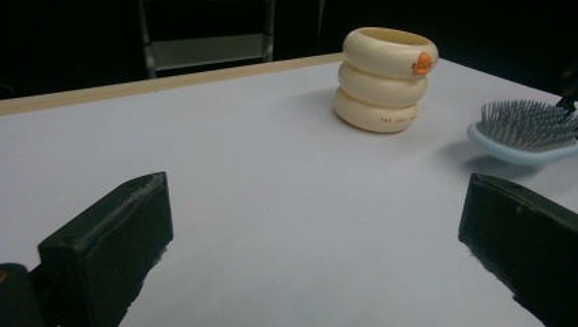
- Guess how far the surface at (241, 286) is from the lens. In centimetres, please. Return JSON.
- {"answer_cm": 17.7}
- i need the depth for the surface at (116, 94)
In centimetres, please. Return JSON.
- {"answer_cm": 41.7}
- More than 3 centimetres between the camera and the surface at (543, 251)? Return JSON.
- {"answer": true}
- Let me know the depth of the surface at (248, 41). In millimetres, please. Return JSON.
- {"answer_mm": 1795}
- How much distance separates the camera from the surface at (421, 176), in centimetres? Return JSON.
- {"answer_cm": 28.8}
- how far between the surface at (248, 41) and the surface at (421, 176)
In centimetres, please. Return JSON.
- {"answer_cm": 172.7}
